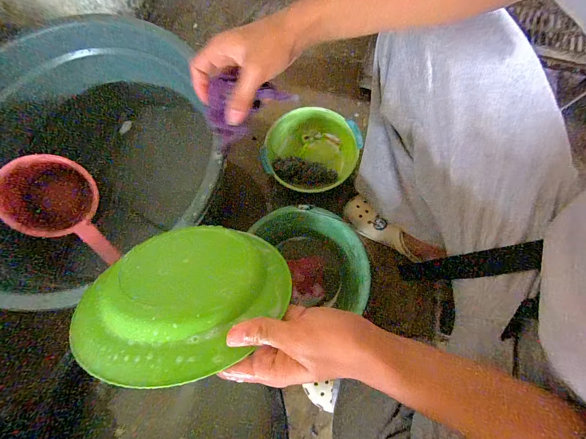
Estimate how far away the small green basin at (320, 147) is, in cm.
65.8
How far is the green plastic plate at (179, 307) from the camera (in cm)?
27.8
